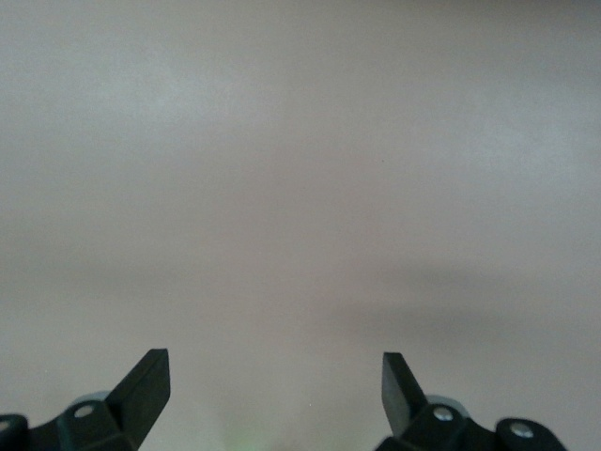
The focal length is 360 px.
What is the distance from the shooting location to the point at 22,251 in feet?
1.946

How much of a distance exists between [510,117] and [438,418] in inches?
22.37

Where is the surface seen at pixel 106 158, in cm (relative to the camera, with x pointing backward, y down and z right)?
(-56.5, -10.7, -30.7)

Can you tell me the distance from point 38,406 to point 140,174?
46.5 cm

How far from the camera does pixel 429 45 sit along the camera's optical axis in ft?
1.738

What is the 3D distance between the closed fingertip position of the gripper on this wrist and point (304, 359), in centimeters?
48.9

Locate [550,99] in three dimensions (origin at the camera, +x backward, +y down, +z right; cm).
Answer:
(-54.1, -19.2, 37.3)

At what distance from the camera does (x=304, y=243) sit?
586 mm

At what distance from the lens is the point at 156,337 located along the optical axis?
0.619 metres

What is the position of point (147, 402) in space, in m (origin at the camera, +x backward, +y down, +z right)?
(-0.129, 0.063, -0.056)

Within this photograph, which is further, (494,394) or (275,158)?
(494,394)

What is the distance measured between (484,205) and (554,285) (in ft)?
0.603

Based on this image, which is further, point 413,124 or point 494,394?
point 494,394

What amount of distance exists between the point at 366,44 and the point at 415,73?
0.276 ft

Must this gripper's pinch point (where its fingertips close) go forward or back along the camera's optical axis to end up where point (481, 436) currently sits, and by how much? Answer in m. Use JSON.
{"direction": "back", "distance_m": 0.063}

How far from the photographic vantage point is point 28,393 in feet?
2.101

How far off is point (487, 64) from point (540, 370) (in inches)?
20.25

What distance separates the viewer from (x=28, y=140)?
0.561 m

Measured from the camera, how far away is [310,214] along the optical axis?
0.577 metres

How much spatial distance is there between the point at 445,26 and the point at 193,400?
731 mm

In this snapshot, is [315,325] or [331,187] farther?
[315,325]

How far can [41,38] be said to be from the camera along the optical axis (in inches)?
21.02

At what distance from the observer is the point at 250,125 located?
21.80 inches

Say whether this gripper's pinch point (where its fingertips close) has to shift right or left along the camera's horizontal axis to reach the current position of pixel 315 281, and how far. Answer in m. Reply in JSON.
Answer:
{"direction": "right", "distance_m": 0.032}

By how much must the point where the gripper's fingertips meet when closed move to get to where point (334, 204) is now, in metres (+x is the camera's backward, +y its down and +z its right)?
(-0.410, -0.095, 0.061)
